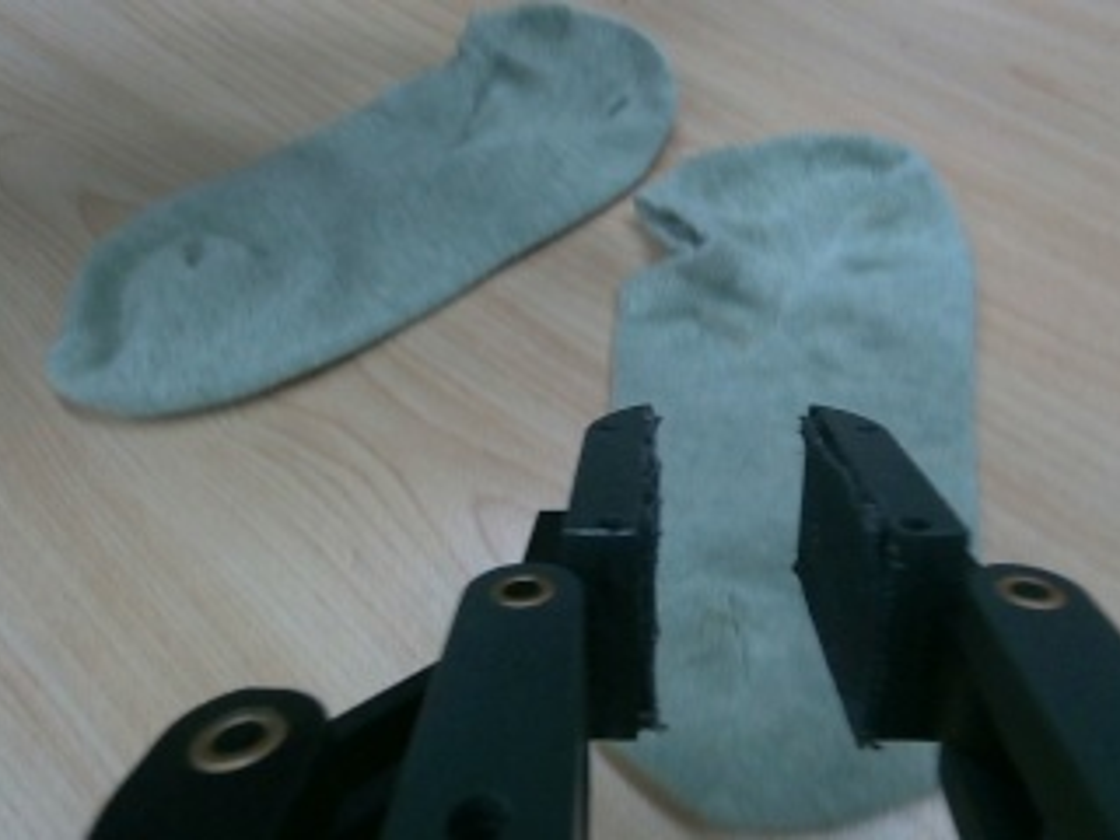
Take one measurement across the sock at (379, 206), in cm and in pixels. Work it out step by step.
Actual size ≈ 18.0 cm
Endpoints: (62, 393), (650, 47)
Size in pixels = √((650 - 62)² + (393 - 47)²) = 682 px
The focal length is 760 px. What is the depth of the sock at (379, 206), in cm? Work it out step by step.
Distance from the camera = focal length · actual size / size in pixels = 760 · 18.0 / 682 = 20.1 cm
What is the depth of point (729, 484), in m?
0.164
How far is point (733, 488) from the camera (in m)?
0.164
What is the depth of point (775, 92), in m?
0.241
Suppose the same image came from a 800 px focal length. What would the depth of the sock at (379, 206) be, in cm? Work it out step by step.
Distance from the camera = focal length · actual size / size in pixels = 800 · 18.0 / 682 = 21.1 cm
